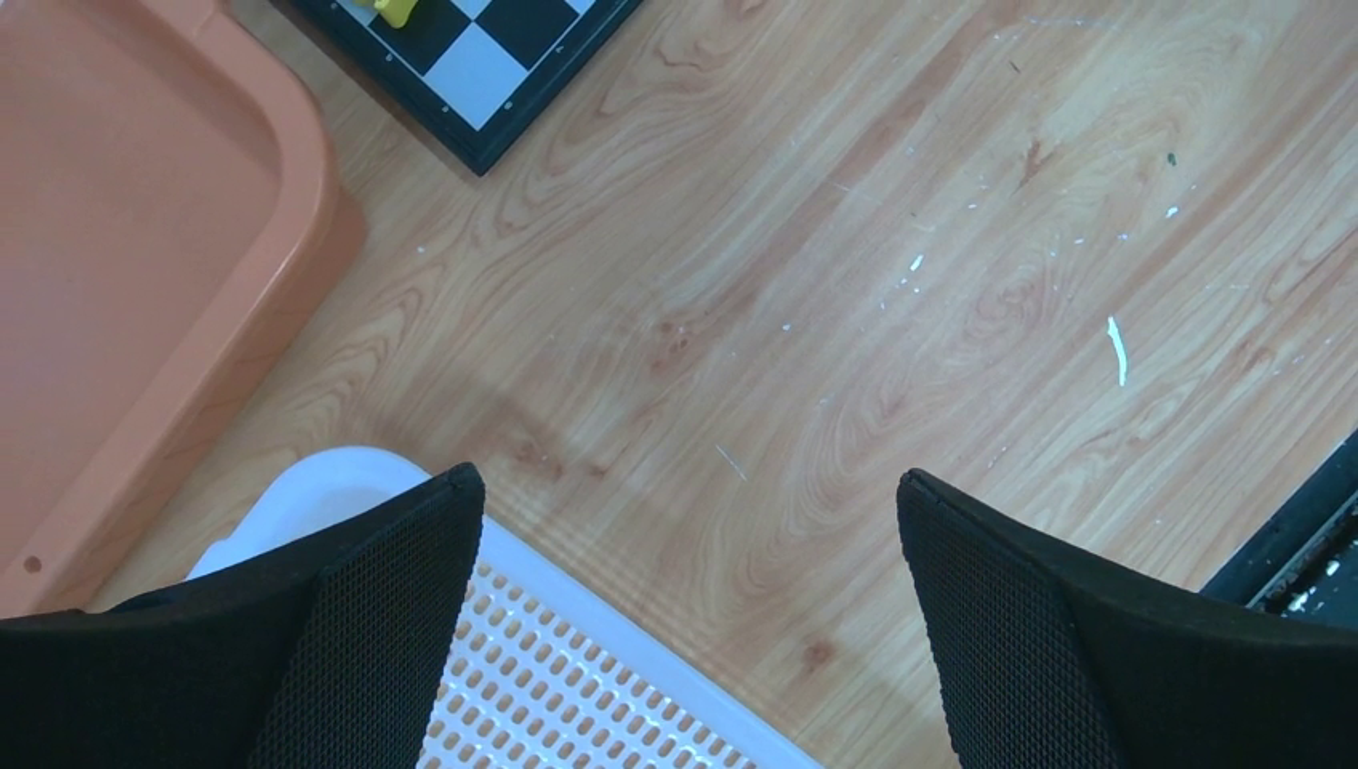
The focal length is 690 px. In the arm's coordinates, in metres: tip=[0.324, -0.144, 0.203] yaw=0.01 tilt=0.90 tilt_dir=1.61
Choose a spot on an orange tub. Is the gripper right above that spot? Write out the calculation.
Orange tub: pixel (181, 223)
Spot straight below the gripper: (709, 439)
Error right in the image ≈ -0.262 m
Error up in the image ≈ 0.103 m
Image right, in the arm's axes = (cos(yaw), sin(yaw)) = (cos(0.01), sin(0.01)) = (1.000, 0.010)
Image up, in the arm's axes = (-sin(yaw), cos(yaw)) = (-0.010, 1.000)
Move = error right × image right + error up × image up = -0.262 × (1.000, 0.010) + 0.103 × (-0.010, 1.000) = (-0.263, 0.100) m
Target = tip + move = (0.324, -0.144) + (-0.263, 0.100) = (0.061, -0.044) m
Distance to move = √((-0.263)² + 0.100²) = 0.281 m
Lined up (within 0.02 m)? 0.281 ≥ 0.02, so no
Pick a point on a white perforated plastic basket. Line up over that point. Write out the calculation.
White perforated plastic basket: pixel (567, 692)
Spot straight below the gripper: (709, 439)
Error right in the image ≈ -0.067 m
Error up in the image ≈ -0.125 m
Image right, in the arm's axes = (cos(yaw), sin(yaw)) = (cos(0.01), sin(0.01)) = (1.000, 0.010)
Image up, in the arm's axes = (-sin(yaw), cos(yaw)) = (-0.010, 1.000)
Move = error right × image right + error up × image up = -0.067 × (1.000, 0.010) + (-0.125) × (-0.010, 1.000) = (-0.066, -0.126) m
Target = tip + move = (0.324, -0.144) + (-0.066, -0.126) = (0.258, -0.270) m
Distance to move = √((-0.066)² + (-0.126)²) = 0.142 m
Already lined up (within 0.02 m)? 0.142 ≥ 0.02, so no
